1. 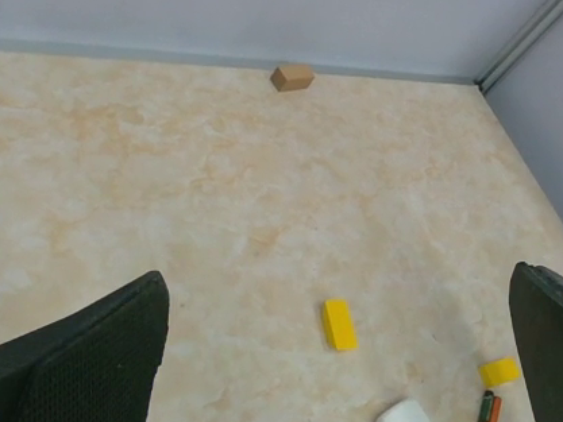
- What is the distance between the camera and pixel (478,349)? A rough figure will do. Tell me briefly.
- It's 662 mm away.
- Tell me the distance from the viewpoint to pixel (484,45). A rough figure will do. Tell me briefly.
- Approximately 971 mm.
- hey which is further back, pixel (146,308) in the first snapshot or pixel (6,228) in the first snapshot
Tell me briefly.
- The more distant is pixel (6,228) in the first snapshot.
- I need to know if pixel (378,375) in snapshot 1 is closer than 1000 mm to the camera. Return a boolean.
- true
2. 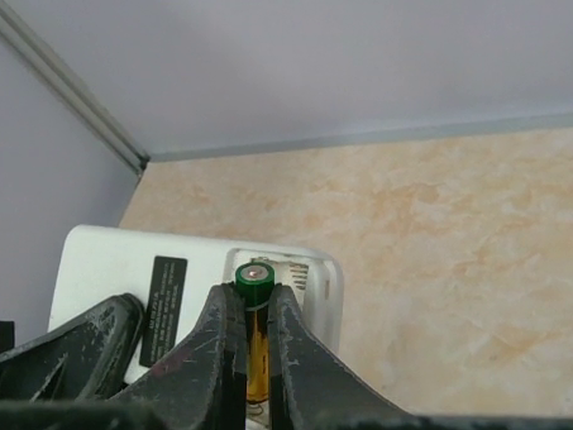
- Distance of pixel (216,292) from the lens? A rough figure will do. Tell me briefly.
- Its depth is about 135 mm.
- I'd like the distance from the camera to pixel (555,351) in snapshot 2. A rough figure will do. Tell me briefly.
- Around 465 mm.
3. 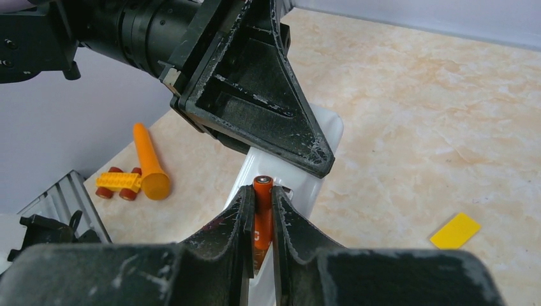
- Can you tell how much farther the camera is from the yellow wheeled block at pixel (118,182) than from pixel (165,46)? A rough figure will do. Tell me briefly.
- Roughly 346 mm farther from the camera.
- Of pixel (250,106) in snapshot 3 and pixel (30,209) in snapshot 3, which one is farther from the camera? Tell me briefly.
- The more distant is pixel (30,209) in snapshot 3.
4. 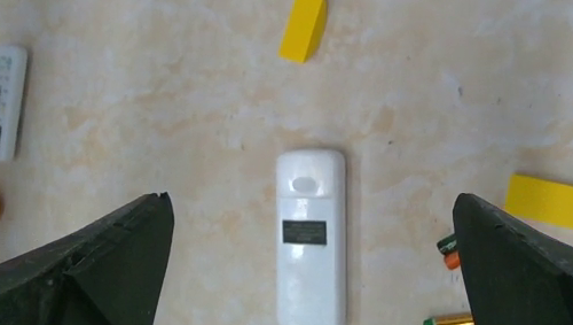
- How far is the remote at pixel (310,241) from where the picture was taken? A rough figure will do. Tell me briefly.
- Depth: 361 mm.
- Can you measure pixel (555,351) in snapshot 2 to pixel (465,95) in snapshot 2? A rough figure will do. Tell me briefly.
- About 302 mm, straight-line.
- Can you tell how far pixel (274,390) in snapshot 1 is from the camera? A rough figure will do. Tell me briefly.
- I'd estimate 533 mm.
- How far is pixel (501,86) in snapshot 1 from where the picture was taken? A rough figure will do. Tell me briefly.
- Estimated at 1039 mm.
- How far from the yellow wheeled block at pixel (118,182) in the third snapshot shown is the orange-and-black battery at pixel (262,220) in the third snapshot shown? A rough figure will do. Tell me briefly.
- Approximately 473 mm.
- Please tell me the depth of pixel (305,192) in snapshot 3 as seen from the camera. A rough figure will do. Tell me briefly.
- Looks like 157 mm.
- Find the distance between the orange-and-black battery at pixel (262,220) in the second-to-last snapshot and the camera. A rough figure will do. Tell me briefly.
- Somewhere near 136 mm.
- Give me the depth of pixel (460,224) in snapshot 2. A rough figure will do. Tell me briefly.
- Depth: 575 mm.
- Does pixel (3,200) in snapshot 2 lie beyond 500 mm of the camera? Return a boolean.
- true
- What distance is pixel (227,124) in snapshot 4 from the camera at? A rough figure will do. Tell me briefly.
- Around 428 mm.
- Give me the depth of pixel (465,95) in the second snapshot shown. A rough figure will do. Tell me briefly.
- Roughly 630 mm.
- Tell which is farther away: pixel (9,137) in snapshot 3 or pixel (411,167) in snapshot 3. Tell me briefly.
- Pixel (9,137) in snapshot 3, I'd say.
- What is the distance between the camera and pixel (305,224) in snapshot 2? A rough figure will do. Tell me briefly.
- Roughly 665 mm from the viewpoint.
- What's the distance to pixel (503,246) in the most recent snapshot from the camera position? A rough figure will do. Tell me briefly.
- It's about 106 mm away.
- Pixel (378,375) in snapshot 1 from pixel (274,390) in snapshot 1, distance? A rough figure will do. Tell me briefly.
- Estimated: 118 mm.
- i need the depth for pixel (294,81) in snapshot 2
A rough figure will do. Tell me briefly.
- It's 688 mm away.
